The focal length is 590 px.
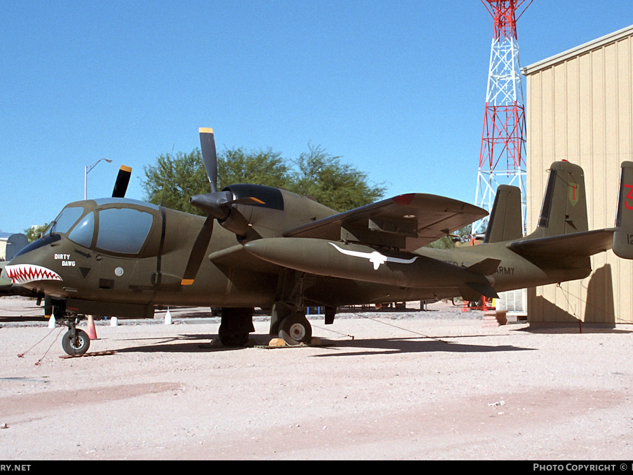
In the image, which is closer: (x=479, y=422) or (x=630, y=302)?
(x=479, y=422)

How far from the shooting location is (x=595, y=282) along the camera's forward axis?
19202 mm

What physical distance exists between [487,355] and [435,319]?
15.7 metres

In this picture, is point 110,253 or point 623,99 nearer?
point 110,253

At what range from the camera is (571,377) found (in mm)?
8693

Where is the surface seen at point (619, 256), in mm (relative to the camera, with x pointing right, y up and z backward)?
(7879, -504, -15220)

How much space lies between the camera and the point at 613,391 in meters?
7.45

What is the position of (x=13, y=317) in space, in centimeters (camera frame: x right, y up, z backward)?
(-1611, -423, -3205)

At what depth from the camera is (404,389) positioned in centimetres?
791

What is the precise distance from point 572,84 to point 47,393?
1847cm

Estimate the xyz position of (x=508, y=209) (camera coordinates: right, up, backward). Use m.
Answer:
(6.06, 0.89, -18.62)

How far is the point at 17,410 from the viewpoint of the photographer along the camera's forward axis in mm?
6786

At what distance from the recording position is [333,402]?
706 cm

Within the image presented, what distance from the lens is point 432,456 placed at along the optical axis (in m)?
4.53

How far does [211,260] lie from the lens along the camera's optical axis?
44.6 ft

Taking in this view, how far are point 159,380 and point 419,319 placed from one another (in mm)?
19249

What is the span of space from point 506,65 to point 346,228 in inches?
1403

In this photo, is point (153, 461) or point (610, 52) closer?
point (153, 461)

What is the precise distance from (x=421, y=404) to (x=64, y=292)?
8.25 meters

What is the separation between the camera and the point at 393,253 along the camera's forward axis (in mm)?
13028

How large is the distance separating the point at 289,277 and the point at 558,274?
26.2 feet

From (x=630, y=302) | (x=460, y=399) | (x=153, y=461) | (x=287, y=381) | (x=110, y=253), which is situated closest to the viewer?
(x=153, y=461)

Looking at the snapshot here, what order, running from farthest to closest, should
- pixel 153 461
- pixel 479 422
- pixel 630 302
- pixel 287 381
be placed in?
pixel 630 302 → pixel 287 381 → pixel 479 422 → pixel 153 461
